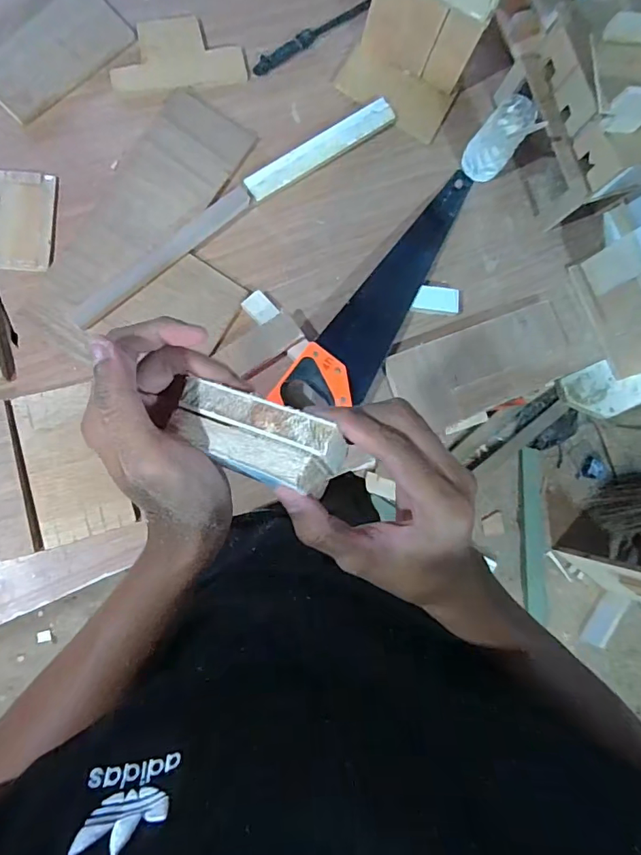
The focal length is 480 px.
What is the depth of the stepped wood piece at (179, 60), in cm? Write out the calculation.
Opposite edges: (109, 73), (247, 59)
True size ≈ 21.0 cm
Size in pixels = sqrt((247 - 109)^2 + (73 - 59)^2) = 139 px
Distance = focal length * true size / size in pixels = 480 * 21.0 / 139 = 72.5 cm
